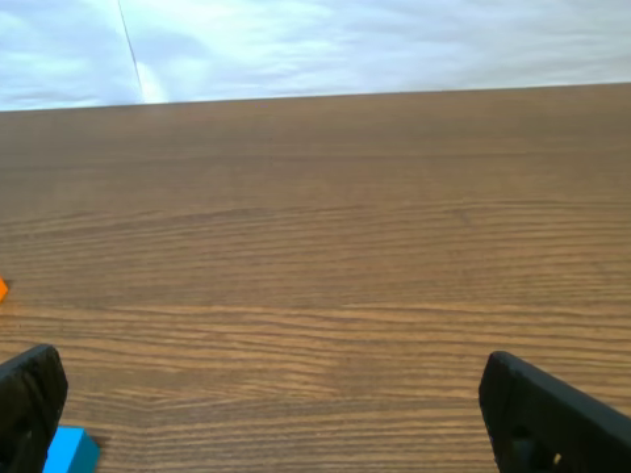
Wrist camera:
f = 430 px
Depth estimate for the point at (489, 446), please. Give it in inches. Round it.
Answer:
It's roughly 9 inches from the lens.
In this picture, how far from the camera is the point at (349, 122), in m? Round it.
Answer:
It's roughly 0.54 metres from the lens.
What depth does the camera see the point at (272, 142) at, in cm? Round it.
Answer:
Its depth is about 51 centimetres.
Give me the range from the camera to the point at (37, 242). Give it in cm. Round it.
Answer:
Roughly 37 centimetres.
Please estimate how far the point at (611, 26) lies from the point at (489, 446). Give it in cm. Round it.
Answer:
Around 57 centimetres, point to point.
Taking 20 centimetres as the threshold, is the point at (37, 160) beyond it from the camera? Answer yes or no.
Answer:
Yes
